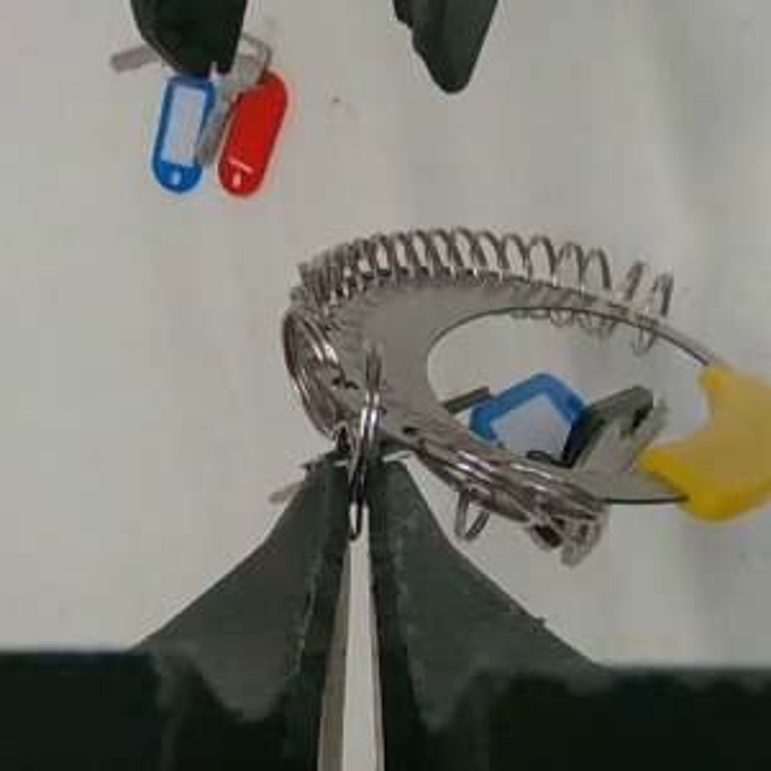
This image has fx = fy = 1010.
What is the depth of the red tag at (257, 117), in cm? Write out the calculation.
Physical size: about 4.8 cm
Edges: (234, 194), (271, 71)
Size in the image = sqrt((271 - 234)^2 + (194 - 71)^2) = 128 px
Depth = focal length * physical size / size in the image = 1010 * 4.8 / 128 = 37.9 cm
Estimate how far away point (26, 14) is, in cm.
44.6
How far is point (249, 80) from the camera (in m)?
0.38
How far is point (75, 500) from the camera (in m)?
0.45
